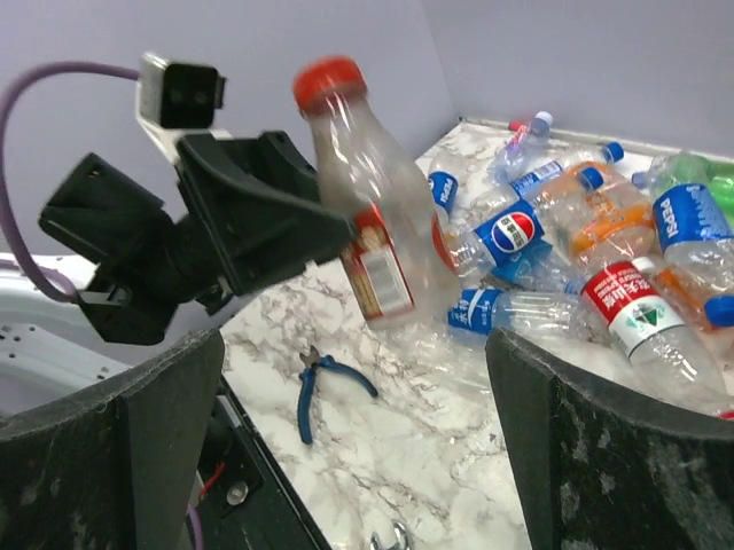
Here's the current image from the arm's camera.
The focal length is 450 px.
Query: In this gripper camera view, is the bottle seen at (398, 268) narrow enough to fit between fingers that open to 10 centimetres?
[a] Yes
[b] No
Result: a
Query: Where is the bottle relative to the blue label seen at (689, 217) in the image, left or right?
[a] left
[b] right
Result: a
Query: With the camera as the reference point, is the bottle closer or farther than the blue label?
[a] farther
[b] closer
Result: b
